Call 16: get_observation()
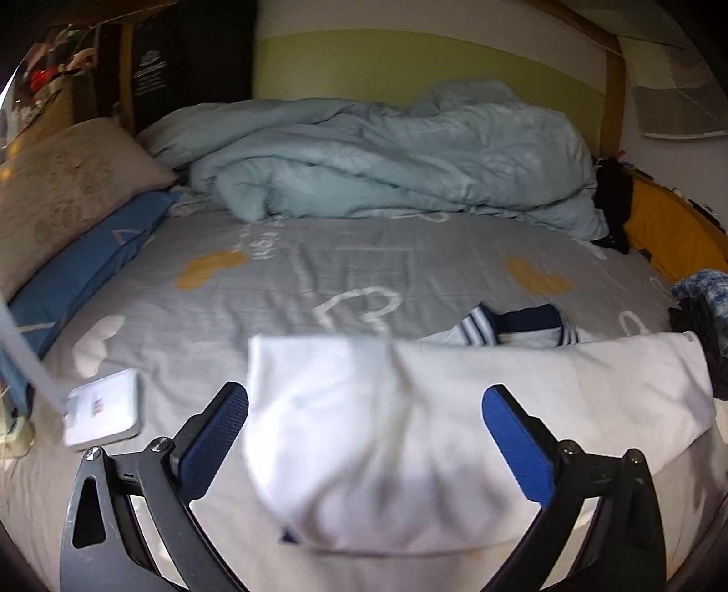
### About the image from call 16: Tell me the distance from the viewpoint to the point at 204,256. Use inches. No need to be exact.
19 inches

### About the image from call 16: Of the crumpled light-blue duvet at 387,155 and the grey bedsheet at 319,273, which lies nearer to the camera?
The grey bedsheet

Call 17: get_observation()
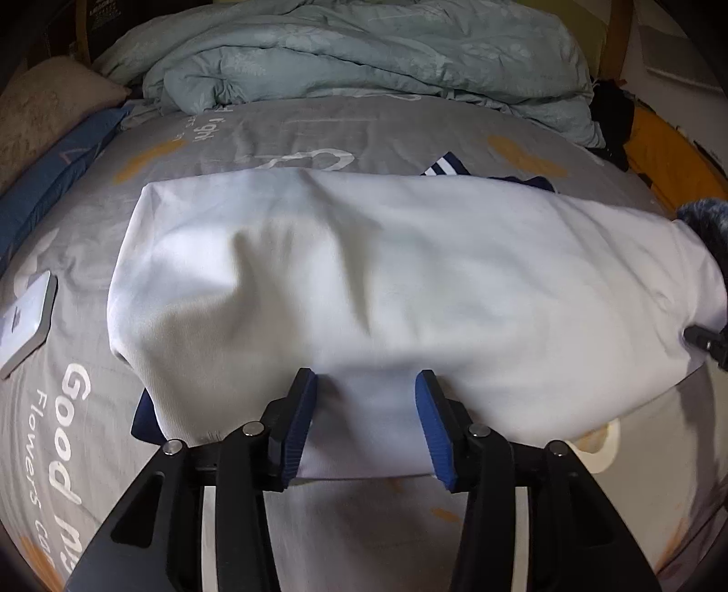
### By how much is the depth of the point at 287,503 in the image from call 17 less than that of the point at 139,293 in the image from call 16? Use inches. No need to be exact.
11 inches

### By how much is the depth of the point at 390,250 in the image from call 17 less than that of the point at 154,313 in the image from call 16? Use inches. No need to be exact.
8 inches

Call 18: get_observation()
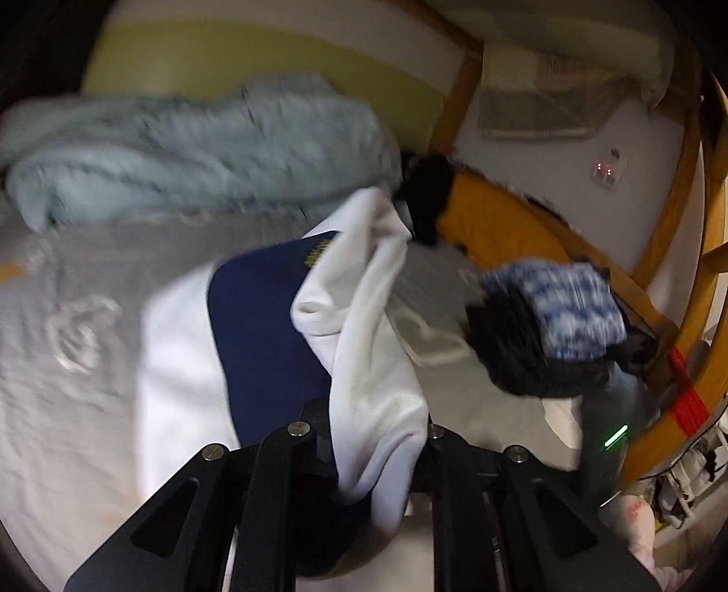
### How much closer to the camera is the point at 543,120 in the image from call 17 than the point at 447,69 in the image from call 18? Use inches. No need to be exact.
17 inches

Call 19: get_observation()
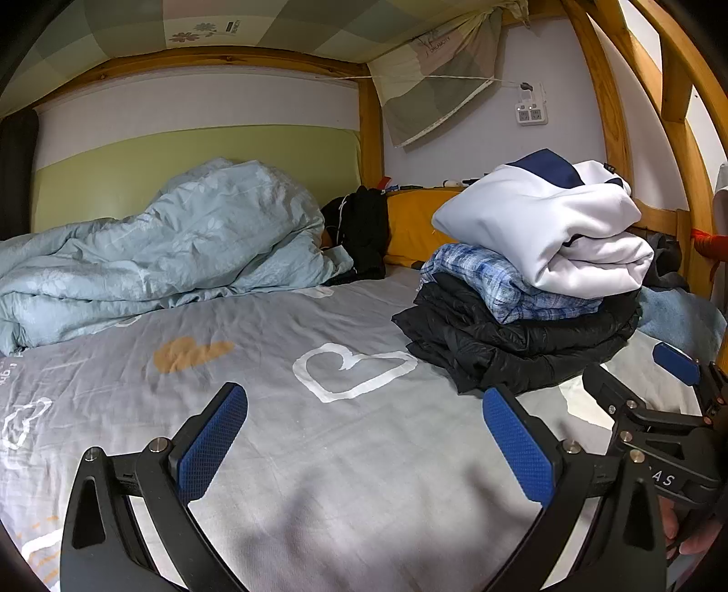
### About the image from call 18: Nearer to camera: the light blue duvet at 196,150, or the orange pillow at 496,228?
The light blue duvet

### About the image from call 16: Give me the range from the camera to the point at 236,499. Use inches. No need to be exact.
7 inches

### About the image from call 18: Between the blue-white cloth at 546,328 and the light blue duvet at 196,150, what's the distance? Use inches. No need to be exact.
29 inches

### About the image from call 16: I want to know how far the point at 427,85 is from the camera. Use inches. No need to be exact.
28 inches

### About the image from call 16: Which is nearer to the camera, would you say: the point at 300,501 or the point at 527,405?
The point at 300,501

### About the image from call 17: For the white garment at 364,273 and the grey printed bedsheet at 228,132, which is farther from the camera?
The grey printed bedsheet

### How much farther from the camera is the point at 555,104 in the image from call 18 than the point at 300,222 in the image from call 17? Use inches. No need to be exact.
18 inches

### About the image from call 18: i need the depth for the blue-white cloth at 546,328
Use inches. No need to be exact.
13 inches

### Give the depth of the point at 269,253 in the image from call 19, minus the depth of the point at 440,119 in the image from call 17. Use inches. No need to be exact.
10 inches

